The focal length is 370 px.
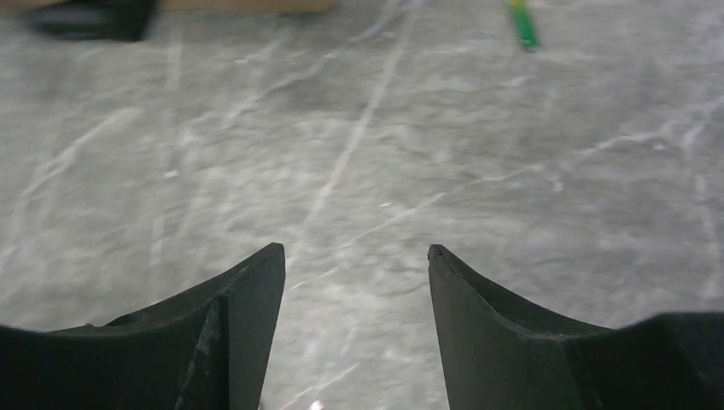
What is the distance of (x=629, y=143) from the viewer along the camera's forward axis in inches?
10.28

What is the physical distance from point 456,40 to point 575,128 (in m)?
0.111

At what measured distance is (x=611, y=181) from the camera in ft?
0.866

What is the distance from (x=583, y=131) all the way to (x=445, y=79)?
10.8 centimetres

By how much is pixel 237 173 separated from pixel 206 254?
79 millimetres

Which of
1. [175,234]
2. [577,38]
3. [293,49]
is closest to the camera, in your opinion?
[577,38]

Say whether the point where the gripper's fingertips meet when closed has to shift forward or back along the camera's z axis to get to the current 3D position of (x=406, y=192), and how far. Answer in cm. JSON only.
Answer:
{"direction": "forward", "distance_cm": 14.6}

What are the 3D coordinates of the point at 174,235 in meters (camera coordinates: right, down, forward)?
(-0.179, 0.030, 0.340)

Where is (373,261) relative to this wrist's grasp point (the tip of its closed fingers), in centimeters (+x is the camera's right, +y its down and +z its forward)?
(1.0, 2.9, 15.2)

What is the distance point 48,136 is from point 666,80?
0.544 metres

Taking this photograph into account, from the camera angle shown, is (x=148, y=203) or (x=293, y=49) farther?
(x=148, y=203)

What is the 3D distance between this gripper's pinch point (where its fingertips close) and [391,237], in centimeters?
15.1

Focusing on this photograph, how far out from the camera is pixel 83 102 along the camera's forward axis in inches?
14.19

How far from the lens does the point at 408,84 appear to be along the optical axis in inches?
11.56

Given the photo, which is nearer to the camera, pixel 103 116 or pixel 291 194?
pixel 291 194

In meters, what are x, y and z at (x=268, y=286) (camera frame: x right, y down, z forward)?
(-0.034, 0.028, 0.124)

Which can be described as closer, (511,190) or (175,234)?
(511,190)

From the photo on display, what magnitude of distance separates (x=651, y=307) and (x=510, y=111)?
172 mm

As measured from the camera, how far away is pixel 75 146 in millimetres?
363

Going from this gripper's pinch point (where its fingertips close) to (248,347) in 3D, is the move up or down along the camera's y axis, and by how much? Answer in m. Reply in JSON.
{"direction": "down", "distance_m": 0.022}

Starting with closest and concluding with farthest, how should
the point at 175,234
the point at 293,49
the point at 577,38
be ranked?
the point at 577,38 → the point at 293,49 → the point at 175,234

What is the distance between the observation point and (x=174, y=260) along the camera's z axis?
1.117 feet

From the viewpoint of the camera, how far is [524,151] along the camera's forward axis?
0.906 ft

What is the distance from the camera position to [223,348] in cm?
8.6

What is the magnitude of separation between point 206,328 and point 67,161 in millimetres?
397

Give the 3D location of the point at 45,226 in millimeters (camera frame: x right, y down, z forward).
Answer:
(-328, 24, 372)

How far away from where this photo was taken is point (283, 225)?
0.317 meters
